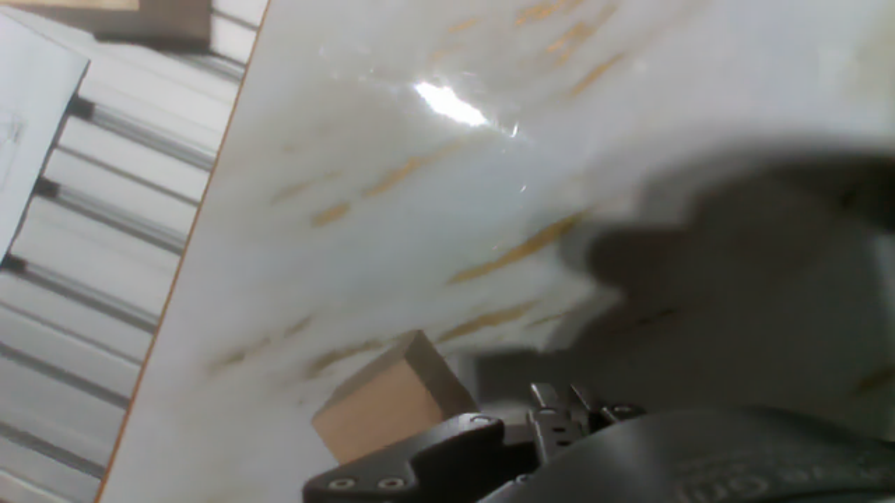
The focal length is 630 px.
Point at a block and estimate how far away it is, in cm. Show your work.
Position in the image: (406, 393)
Edge pixels: (332, 452), (448, 366)
Span in the image = sqrt((448 - 332)**2 + (452 - 366)**2) = 144 px
True span ~ 6.6 cm
Depth = focal length * true span / span in the image = 630 * 6.6 / 144 = 28.9 cm
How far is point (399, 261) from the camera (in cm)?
30.5
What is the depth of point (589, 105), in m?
0.287
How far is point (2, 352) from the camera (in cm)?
33.2
